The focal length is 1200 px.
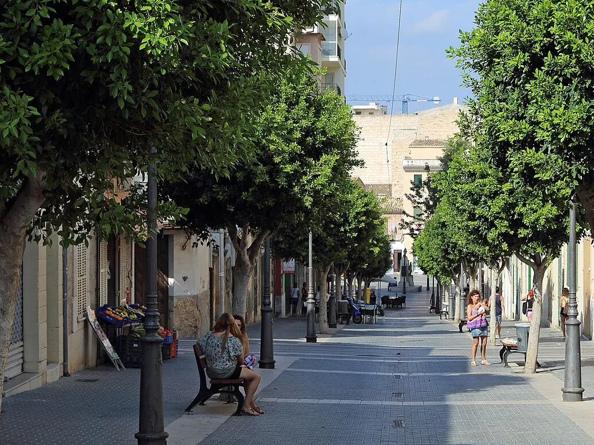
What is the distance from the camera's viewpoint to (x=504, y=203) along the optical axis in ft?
76.2

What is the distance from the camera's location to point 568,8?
11.8 meters

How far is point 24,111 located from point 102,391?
14.3 metres

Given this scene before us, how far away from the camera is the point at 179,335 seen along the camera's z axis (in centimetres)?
3745

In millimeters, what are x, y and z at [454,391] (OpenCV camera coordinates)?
(2818, 3038, 21451)

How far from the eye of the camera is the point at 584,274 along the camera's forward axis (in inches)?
1688

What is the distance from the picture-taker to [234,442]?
1430cm

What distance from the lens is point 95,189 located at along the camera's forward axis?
7.87 m

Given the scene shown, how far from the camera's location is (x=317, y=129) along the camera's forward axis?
25.7m

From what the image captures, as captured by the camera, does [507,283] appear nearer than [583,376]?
No

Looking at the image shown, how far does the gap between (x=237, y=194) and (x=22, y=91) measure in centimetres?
1760

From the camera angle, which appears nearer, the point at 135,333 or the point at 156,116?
the point at 156,116

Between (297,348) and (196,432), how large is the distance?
63.4 feet

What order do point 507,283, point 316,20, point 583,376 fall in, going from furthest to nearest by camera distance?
point 507,283 > point 583,376 > point 316,20

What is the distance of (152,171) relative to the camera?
11.9 meters

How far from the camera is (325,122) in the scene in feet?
85.1

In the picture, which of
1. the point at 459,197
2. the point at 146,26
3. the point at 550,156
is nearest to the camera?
the point at 146,26

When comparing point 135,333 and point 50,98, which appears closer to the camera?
point 50,98

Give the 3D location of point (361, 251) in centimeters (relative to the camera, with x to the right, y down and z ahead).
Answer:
(326, 144, 6053)

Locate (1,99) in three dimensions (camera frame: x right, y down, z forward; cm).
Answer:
(-153, -64, 636)

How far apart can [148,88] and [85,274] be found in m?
17.9

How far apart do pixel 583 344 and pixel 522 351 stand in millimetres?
4466

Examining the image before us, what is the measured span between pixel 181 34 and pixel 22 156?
1.07 meters
